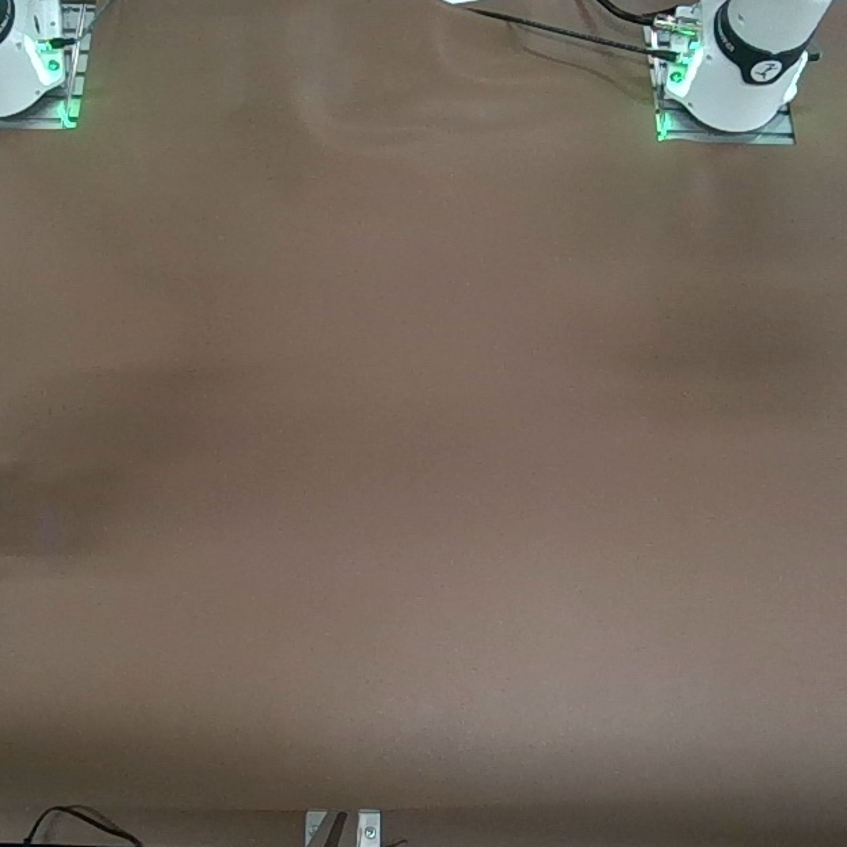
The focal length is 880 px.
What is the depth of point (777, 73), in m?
1.161
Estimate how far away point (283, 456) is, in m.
1.095
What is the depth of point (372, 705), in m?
1.004
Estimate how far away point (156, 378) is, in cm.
112.9
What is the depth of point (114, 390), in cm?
112.4
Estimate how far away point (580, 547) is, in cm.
105.7
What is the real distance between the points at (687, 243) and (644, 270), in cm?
7.5
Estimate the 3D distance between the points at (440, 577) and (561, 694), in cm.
18.8
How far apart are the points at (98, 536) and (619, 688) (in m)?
0.633
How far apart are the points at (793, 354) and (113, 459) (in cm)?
87.3
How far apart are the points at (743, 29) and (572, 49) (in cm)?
25.0
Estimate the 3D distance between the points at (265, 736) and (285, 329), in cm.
50.0
